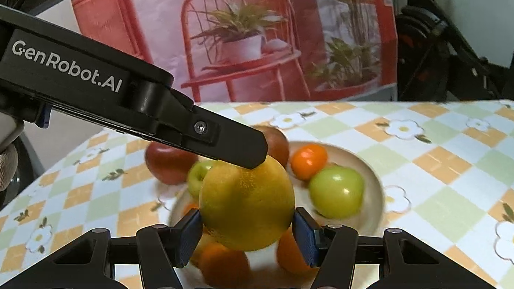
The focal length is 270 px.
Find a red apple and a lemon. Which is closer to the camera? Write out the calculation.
Red apple: at (169, 165), depth ≈ 30.6 cm
Lemon: at (246, 208), depth ≈ 12.6 cm
Compare the depths: 12.6 < 30.6
Closer to the camera: lemon
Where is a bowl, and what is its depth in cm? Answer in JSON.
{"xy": [369, 221], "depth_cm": 20.2}
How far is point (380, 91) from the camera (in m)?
1.162
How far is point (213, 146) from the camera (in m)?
0.109
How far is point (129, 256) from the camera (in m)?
0.083
